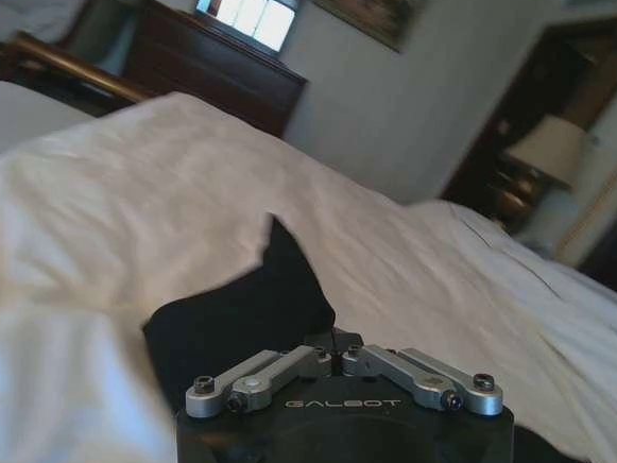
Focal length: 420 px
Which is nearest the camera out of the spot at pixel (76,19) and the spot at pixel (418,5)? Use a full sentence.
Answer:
For the spot at pixel (76,19) versus the spot at pixel (418,5), closer to the camera is the spot at pixel (76,19).
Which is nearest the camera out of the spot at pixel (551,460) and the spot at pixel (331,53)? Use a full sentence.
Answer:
For the spot at pixel (551,460) versus the spot at pixel (331,53), closer to the camera is the spot at pixel (551,460).
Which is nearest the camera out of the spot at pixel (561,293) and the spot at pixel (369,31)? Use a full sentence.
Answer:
For the spot at pixel (561,293) versus the spot at pixel (369,31), closer to the camera is the spot at pixel (561,293).
